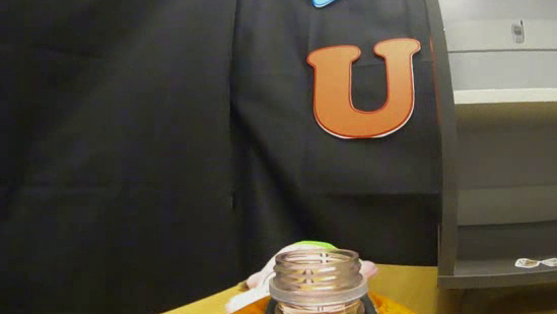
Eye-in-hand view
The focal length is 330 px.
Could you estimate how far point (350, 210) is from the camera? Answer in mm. 756 mm.
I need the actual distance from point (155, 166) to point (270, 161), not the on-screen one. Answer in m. 0.303 m.
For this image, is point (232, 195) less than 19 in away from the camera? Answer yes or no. No.
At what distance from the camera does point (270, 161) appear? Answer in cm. 87.3 cm.
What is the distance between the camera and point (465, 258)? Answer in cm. 30.6 cm.
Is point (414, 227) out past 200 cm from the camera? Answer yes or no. No.
